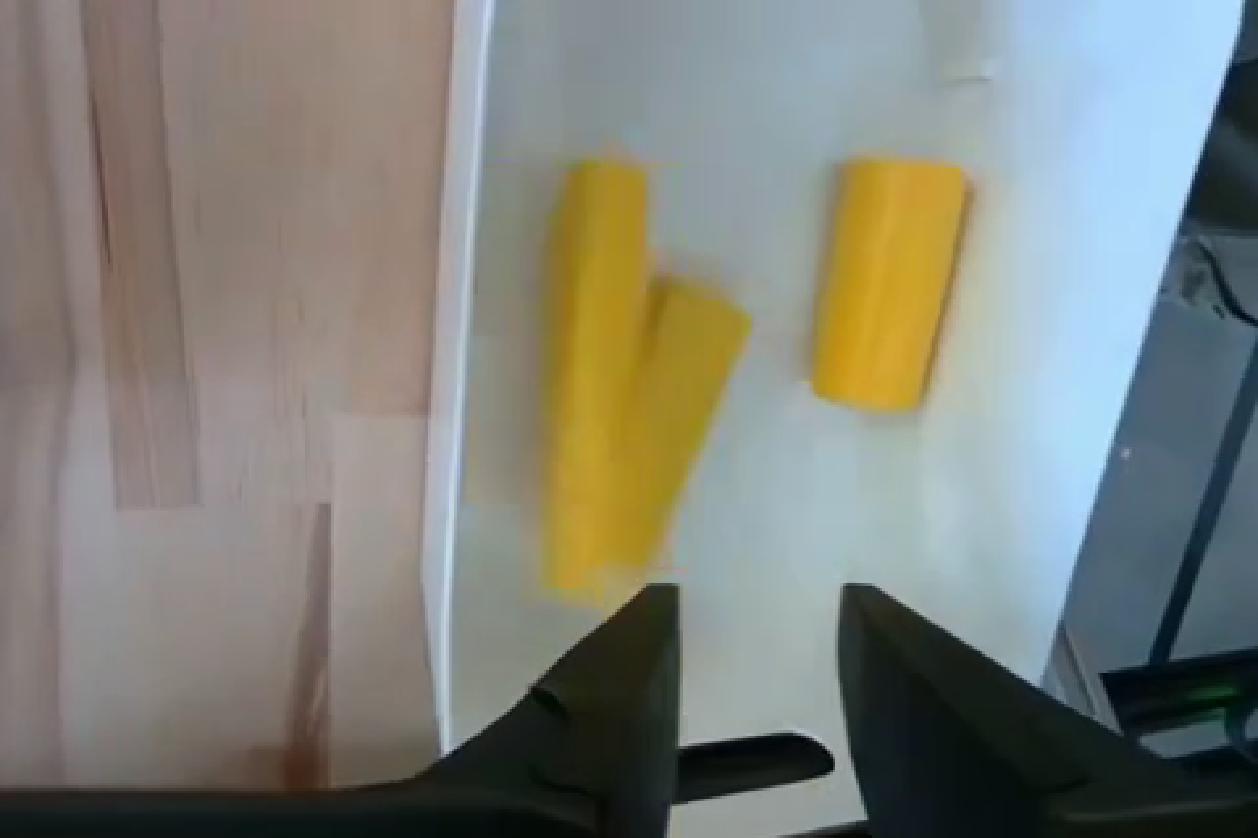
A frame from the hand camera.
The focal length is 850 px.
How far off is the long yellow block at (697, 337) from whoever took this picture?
Roughly 0.219 meters.
